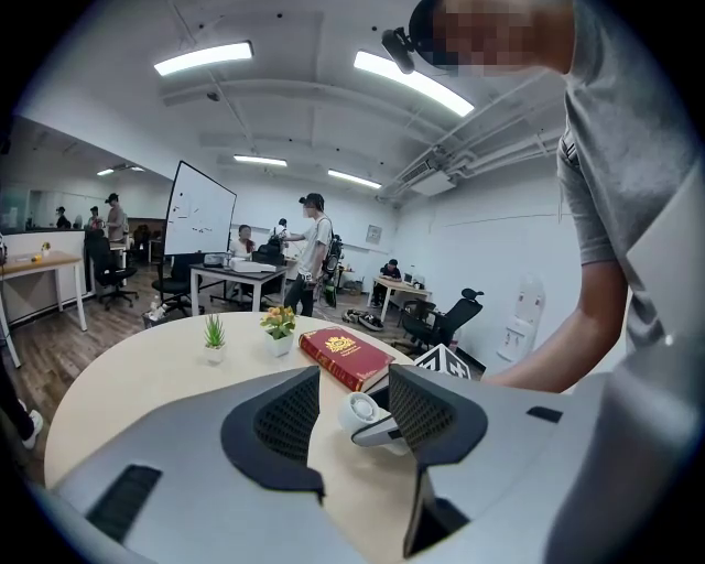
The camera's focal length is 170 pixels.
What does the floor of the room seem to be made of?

Wood or wood-look planks

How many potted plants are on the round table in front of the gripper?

There are two potted plants on the round table.

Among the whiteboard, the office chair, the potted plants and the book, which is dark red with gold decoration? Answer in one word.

Book

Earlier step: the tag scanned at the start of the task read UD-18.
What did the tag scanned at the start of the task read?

UD-18

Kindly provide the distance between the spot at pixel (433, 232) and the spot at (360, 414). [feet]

About 12.5 ft.

